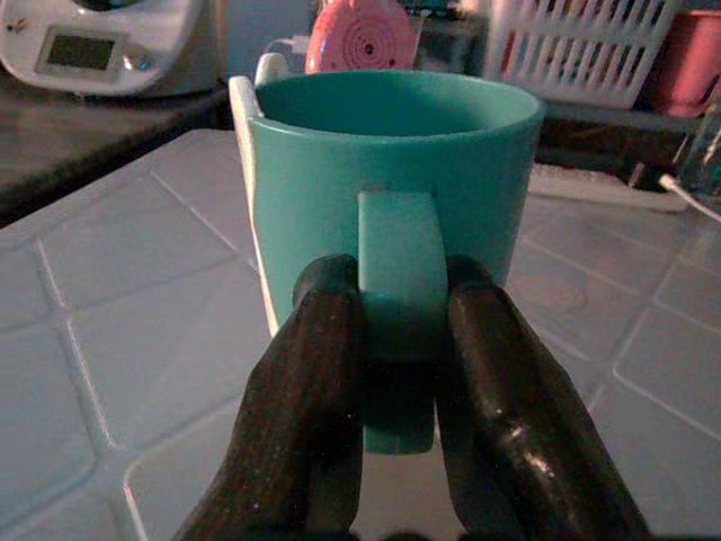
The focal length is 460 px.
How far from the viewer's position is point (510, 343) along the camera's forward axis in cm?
6.4

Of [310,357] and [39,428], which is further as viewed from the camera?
[39,428]

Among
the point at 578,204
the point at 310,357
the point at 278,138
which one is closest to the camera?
the point at 310,357

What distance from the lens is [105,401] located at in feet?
0.590

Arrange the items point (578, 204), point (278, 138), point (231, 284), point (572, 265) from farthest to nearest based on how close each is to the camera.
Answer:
point (578, 204) > point (572, 265) > point (231, 284) > point (278, 138)

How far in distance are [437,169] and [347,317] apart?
0.130 feet

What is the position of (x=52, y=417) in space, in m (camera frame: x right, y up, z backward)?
(-0.114, -0.057, -0.171)

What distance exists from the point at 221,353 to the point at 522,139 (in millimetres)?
163

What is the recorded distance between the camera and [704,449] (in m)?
0.186

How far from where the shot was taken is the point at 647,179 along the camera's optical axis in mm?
472

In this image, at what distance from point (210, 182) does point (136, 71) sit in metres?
0.344

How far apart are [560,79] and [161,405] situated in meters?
0.596

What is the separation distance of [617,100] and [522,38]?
0.505 feet

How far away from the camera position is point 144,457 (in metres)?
0.160

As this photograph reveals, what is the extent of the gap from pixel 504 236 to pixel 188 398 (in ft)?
0.458

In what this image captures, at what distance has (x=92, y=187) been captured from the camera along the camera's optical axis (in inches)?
15.31

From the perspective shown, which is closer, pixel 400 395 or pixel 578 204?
pixel 400 395

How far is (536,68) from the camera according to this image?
57.1 centimetres

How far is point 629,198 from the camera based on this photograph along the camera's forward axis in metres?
0.479

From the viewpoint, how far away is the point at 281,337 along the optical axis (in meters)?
0.070

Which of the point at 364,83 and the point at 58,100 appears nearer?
the point at 364,83

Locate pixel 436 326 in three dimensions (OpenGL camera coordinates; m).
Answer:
(0.013, -0.010, -0.075)

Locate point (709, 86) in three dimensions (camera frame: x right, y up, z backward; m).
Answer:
(0.449, 0.228, -0.578)
